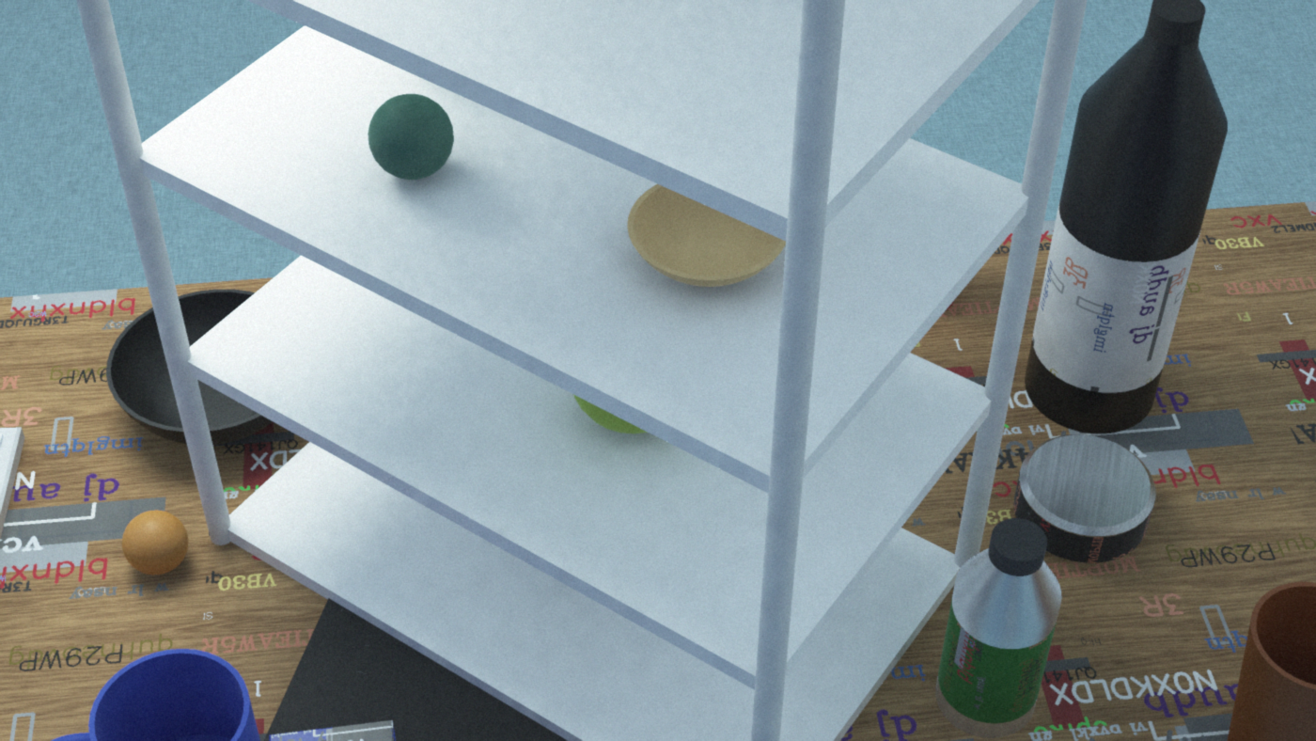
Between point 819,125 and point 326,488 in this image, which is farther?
point 326,488

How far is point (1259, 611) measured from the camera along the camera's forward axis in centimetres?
105.5

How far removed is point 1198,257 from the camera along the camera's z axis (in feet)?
4.662

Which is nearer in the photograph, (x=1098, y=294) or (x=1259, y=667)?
(x=1259, y=667)

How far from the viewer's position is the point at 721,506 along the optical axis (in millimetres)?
1040

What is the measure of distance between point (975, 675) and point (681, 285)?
31.0 cm

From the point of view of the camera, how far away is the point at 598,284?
3.089 feet

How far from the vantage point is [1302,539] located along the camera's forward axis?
1.235 m

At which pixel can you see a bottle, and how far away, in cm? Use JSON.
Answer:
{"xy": [1127, 228], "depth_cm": 117.0}

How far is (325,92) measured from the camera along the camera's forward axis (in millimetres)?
1046

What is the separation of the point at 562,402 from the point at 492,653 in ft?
0.553

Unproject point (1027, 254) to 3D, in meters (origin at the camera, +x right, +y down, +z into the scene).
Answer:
(0.193, -0.061, 1.015)

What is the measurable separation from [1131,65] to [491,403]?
0.419m

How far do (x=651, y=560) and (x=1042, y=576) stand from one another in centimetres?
21.7

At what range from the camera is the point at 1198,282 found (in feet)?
4.600

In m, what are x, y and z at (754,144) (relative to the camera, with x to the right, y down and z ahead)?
(0.039, -0.091, 0.780)

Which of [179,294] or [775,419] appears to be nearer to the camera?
[775,419]

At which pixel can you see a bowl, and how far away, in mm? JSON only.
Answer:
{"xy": [697, 240], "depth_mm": 958}

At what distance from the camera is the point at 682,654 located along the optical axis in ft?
3.789
